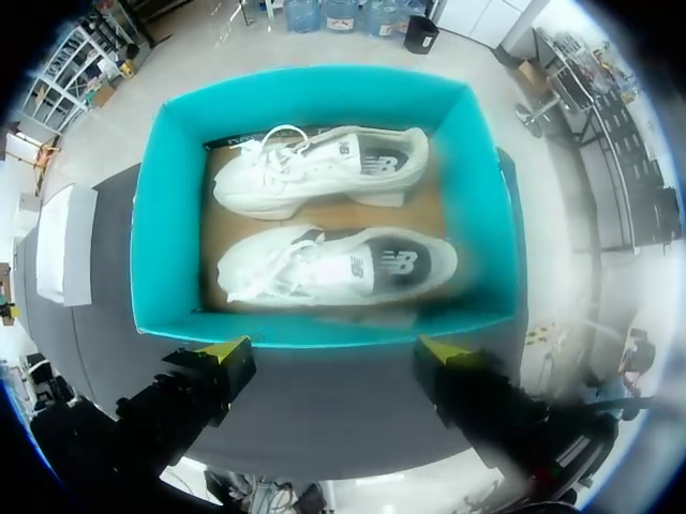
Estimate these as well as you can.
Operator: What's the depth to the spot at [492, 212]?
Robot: 21.0cm.
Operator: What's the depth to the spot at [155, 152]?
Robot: 18.5cm.
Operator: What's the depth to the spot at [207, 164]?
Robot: 31.6cm.
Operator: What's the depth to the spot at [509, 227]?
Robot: 18.4cm.
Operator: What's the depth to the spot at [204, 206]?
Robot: 31.5cm.
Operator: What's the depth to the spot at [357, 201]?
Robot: 32.3cm.
